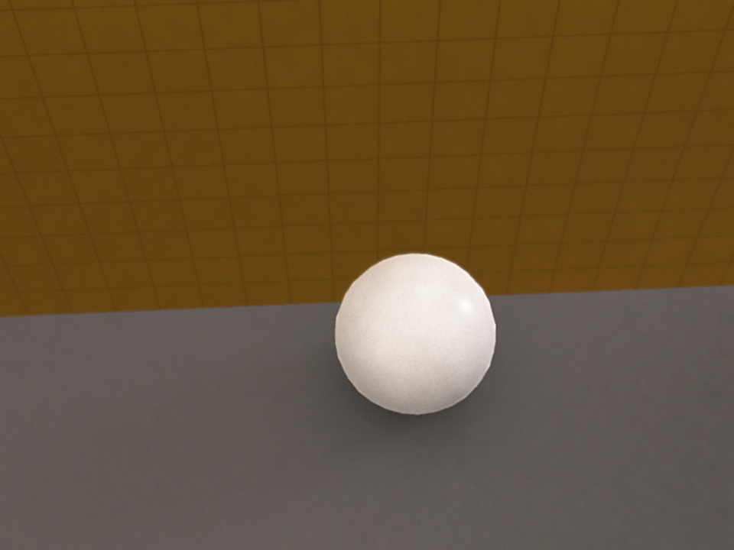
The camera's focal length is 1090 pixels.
Pixel (352, 353) lies at roughly 40 centimetres from the camera.
In this image, the depth of the ball at (415, 334) is roughly 39 centimetres.
Of pixel (489, 308) and pixel (173, 302), the one with the larger depth is pixel (173, 302).
